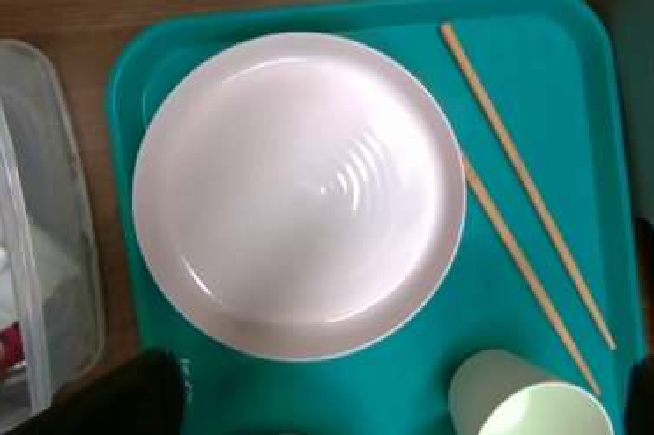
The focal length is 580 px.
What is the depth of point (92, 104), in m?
0.326
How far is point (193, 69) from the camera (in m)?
0.331
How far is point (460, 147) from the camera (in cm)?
35.9
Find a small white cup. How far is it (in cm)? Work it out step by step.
Pixel: (533, 423)
Edges: (453, 420), (610, 420)
Size in pixels = 610 - 453 = 157 px
True size ≈ 8.2 cm
Depth = focal length × true size / size in pixels = 580 × 8.2 / 157 = 30.3 cm
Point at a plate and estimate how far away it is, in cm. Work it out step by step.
Pixel: (297, 191)
Edges: (133, 197), (464, 197)
Size in pixels = 464 - 133 = 331 px
True size ≈ 18.7 cm
Depth = focal length × true size / size in pixels = 580 × 18.7 / 331 = 32.8 cm
